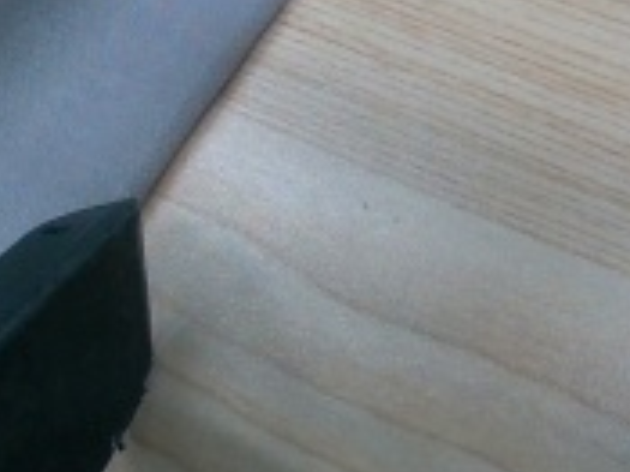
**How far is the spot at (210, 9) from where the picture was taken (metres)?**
0.130

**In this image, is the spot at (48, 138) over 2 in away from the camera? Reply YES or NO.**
YES.

